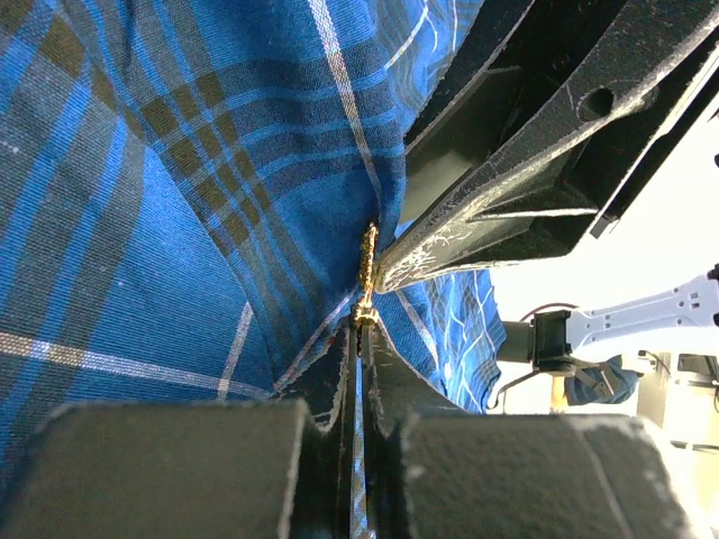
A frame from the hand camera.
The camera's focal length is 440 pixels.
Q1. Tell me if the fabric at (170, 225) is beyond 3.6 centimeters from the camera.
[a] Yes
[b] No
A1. [a]

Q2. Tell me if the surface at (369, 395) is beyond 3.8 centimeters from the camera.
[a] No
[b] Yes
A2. [b]

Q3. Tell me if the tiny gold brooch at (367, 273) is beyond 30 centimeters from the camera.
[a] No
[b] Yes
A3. [a]

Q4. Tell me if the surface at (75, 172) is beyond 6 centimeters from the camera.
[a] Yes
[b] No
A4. [a]

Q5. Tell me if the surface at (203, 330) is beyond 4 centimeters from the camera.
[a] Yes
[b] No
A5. [a]

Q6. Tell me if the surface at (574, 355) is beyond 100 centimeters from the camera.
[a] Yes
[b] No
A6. [b]

